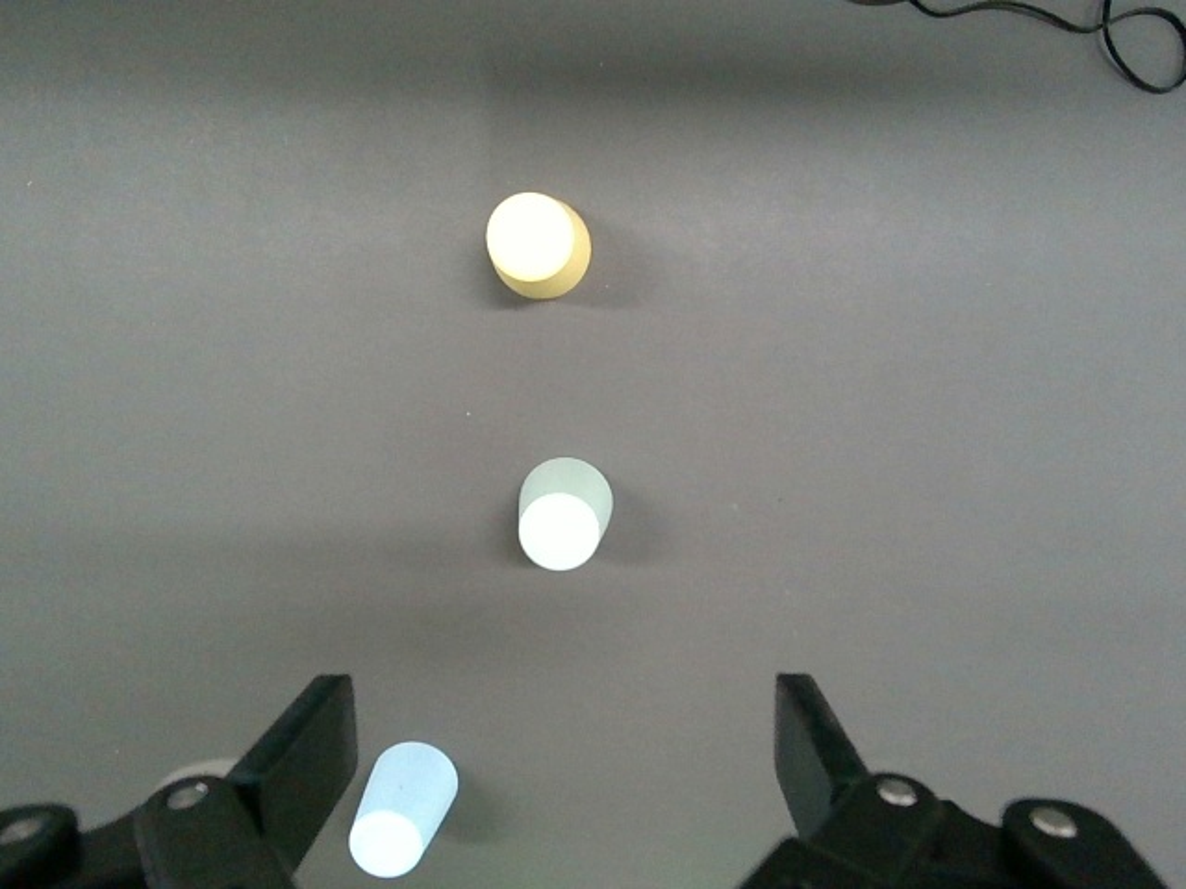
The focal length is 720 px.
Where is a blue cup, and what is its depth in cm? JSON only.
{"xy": [403, 808], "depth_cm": 54.6}
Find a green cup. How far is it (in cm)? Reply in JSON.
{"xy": [562, 512], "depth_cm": 50.4}
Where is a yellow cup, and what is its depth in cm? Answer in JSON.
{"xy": [536, 245], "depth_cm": 46.2}
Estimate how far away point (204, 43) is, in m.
0.529
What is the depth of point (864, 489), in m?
0.578
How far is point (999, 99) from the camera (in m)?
0.527
